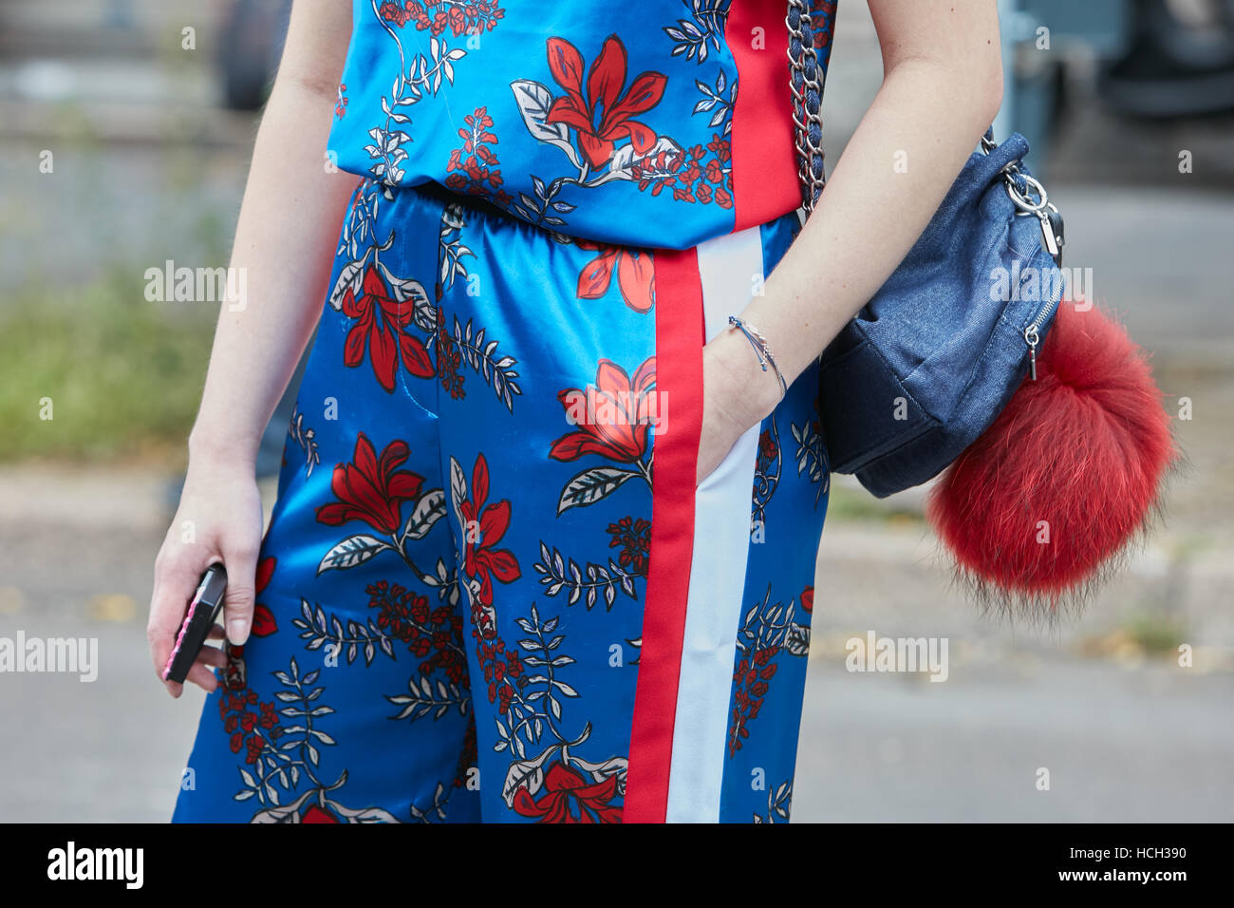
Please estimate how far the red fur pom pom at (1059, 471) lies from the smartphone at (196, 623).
2 ft
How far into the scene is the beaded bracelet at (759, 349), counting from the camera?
5 ft
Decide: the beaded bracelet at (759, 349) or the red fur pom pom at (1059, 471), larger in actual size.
the red fur pom pom
